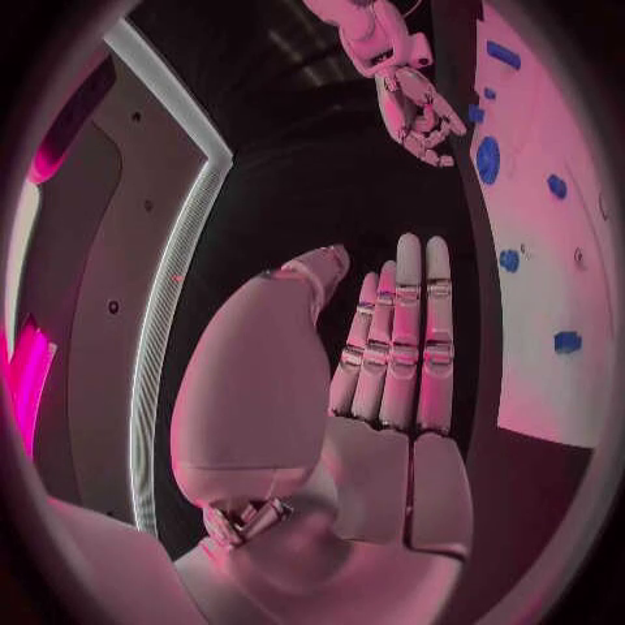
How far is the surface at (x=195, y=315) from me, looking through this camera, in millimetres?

Somewhere near 1019 millimetres.

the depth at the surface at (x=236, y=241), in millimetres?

Maybe 1026 millimetres.

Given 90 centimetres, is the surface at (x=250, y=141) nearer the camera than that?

No.

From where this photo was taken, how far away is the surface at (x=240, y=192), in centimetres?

About 118.4 centimetres from the camera.

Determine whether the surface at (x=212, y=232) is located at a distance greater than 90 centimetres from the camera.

Yes.

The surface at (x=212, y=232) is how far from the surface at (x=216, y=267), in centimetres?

I get 33.7 centimetres.

